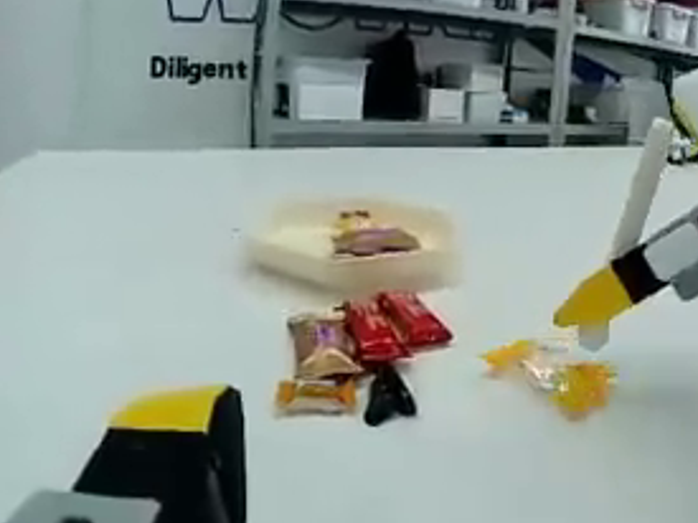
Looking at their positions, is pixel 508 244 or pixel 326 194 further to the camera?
pixel 326 194

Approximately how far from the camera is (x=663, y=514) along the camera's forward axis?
193 millimetres

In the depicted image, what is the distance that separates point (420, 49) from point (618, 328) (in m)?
2.781

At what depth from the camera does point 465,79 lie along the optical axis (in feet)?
9.038

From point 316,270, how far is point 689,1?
12.937 feet

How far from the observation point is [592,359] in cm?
33.4

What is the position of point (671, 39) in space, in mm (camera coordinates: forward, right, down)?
(2625, 1918, -1345)

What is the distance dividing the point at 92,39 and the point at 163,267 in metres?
2.483

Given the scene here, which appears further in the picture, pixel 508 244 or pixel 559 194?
pixel 559 194

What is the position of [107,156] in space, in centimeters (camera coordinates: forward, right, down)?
(108.1, -54.3, -19.2)

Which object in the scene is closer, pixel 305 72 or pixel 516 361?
pixel 516 361

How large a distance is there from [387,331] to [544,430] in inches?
5.11

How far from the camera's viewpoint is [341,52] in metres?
2.774

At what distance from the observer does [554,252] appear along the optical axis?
1.808 feet

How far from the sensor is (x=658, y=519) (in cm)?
19.1

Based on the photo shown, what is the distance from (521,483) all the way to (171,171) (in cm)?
87.0

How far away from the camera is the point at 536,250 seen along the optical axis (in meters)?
0.560

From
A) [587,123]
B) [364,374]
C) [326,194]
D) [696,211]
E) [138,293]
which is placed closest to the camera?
[696,211]

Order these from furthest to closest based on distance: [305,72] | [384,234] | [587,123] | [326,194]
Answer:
[587,123], [305,72], [326,194], [384,234]

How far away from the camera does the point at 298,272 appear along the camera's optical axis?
46.1cm

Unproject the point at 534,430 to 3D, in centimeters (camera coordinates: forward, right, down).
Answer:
(27.0, 9.3, 9.4)

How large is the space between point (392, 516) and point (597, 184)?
0.865 metres

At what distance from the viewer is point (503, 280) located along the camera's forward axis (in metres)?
0.479
